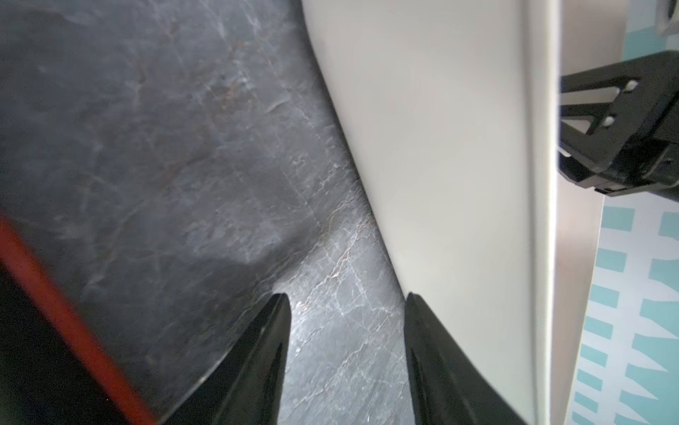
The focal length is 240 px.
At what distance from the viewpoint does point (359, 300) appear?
130 millimetres

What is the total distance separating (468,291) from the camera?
0.338ft

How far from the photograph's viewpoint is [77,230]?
0.059m

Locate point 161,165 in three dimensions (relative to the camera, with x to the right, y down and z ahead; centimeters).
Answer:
(-5.3, -1.2, 7.0)

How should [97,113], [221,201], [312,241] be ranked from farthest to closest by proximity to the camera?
[312,241] > [221,201] > [97,113]

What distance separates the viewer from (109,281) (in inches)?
2.50

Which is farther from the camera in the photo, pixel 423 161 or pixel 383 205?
pixel 383 205

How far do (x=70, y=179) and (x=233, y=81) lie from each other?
51 millimetres

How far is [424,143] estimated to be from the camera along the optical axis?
0.256ft

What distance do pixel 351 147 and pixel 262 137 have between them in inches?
1.56

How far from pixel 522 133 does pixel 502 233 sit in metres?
0.034

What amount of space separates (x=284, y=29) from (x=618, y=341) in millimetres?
626

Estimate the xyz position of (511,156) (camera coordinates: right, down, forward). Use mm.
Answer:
(43, -12, 60)

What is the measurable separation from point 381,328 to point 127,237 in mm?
131

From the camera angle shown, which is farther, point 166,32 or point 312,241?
point 312,241

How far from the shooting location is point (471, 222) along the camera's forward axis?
83 millimetres

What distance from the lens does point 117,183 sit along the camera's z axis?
0.064 m

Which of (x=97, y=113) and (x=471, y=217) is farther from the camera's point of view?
(x=471, y=217)

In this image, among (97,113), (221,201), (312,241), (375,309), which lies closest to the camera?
(97,113)

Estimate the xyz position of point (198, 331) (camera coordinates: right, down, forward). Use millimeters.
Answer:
(-47, 38, 78)

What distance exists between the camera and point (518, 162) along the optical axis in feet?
0.197

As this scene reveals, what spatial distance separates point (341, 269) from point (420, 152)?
0.216ft

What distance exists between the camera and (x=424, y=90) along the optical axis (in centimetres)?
6.7
